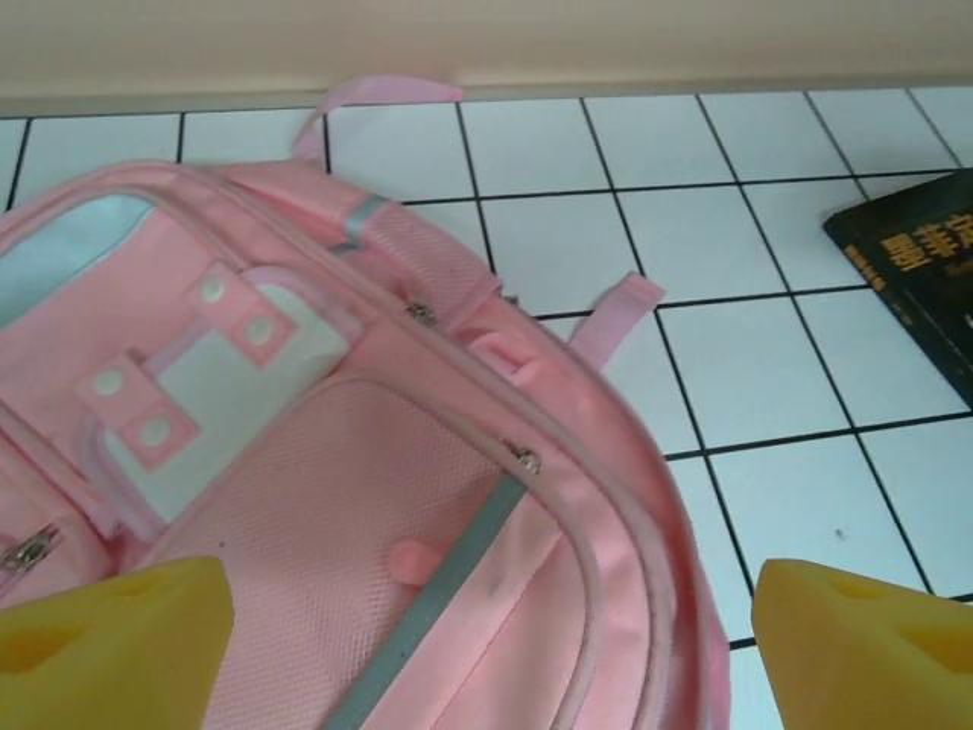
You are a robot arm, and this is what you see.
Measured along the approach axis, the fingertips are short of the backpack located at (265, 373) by 0.180 m.
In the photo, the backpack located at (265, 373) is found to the left of the gripper.
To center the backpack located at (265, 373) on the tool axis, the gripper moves 0.104 m to the left and 0.054 m down.
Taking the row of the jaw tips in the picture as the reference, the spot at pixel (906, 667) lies below it.
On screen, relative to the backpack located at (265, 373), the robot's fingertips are lower.
